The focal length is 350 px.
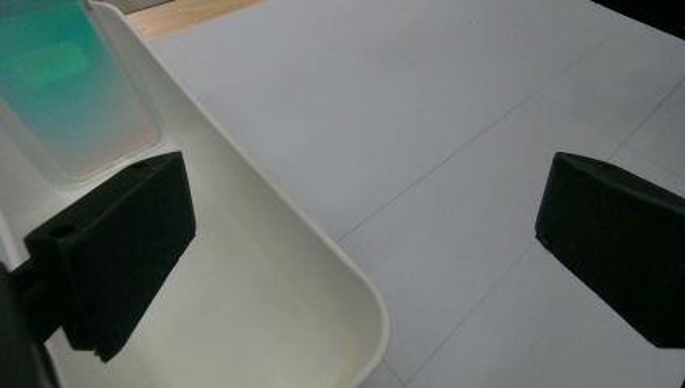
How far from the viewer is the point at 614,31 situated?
0.443 meters

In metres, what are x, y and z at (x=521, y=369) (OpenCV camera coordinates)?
(0.106, 0.104, 0.207)

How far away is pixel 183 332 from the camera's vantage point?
0.664 ft

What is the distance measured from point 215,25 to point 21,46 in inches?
8.00

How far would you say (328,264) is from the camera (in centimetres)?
14.8

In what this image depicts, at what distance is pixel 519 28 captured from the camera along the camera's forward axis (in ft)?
1.414

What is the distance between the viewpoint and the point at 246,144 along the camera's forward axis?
0.951ft

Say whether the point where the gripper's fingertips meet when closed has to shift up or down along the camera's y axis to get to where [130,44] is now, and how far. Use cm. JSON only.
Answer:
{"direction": "up", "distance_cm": 9.4}

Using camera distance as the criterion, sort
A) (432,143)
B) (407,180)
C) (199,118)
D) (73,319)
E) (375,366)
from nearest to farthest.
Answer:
(73,319), (375,366), (199,118), (407,180), (432,143)

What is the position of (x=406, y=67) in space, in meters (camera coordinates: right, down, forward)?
(0.067, -0.133, 0.367)

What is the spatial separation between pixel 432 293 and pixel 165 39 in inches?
14.12

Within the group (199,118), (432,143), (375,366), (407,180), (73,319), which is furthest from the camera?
(432,143)

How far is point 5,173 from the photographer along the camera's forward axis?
10.00 inches

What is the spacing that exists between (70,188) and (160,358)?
147 millimetres

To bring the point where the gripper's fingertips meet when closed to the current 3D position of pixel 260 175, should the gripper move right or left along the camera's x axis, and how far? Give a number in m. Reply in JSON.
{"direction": "left", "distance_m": 0.041}

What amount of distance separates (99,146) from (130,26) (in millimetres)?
97

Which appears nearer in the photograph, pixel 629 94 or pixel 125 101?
pixel 125 101

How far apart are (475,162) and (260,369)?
8.92 inches

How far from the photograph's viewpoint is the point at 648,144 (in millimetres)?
329

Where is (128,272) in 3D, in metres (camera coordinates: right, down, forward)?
(-0.041, 0.015, 0.066)

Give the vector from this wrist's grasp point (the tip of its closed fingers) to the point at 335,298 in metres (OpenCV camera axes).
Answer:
(-0.008, 0.054, 0.059)

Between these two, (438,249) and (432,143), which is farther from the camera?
(432,143)

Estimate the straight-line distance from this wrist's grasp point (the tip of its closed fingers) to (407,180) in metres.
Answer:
0.180

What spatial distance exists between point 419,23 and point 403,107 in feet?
0.508

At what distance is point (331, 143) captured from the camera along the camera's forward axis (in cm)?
29.8

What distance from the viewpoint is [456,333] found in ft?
0.709

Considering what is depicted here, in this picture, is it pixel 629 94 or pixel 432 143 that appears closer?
pixel 432 143
